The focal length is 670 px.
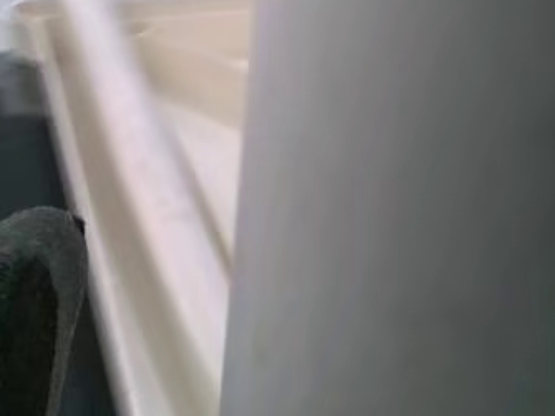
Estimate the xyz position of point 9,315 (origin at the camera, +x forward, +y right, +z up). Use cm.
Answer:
(7.1, -2.9, -1.2)

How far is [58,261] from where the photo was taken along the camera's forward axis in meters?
0.088

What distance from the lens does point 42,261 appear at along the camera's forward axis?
3.22 inches

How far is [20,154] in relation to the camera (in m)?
0.365

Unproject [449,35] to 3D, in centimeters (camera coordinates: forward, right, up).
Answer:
(8.8, 2.2, 2.2)

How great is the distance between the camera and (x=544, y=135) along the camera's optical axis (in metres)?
0.084

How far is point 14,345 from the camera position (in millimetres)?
71

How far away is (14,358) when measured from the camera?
2.78 inches

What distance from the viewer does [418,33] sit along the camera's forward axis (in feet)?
0.297

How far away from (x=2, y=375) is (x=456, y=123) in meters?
0.062

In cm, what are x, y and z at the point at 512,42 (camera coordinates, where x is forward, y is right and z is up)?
(8.3, 2.8, 2.0)

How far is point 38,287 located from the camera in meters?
0.079

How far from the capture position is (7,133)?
0.387 metres
